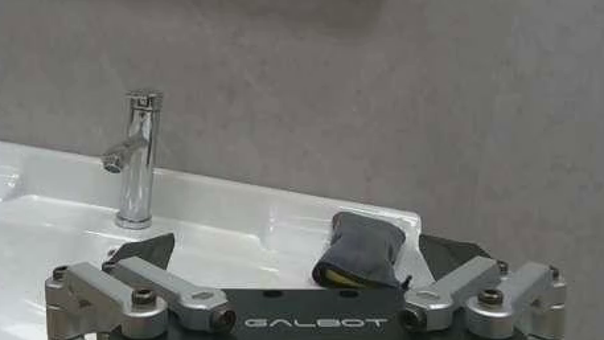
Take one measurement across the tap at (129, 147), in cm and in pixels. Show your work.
Real size ≈ 19.1 cm
Endpoints: (122, 226), (135, 90)
Size in the image = √((135 − 122)² + (226 − 90)²) = 137 px
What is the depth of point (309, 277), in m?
0.642
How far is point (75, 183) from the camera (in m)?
0.765
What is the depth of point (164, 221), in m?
0.743
